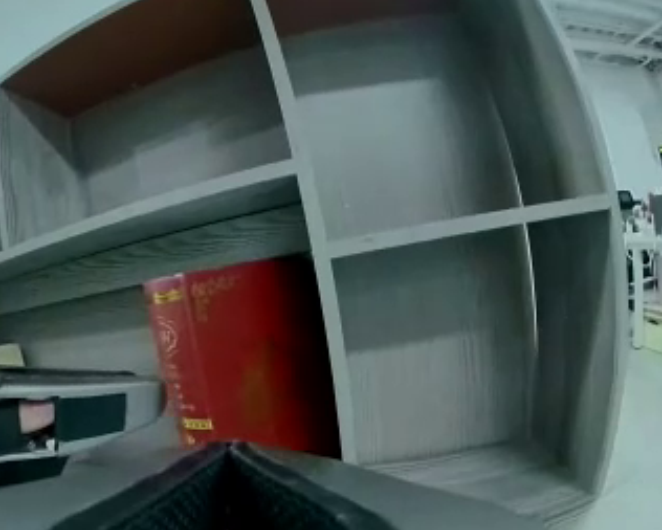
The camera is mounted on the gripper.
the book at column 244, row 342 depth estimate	23 cm
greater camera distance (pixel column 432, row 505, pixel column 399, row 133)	pixel column 399, row 133
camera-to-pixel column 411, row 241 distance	22 cm
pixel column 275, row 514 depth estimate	7 cm
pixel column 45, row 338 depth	34 cm
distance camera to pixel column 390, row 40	35 cm
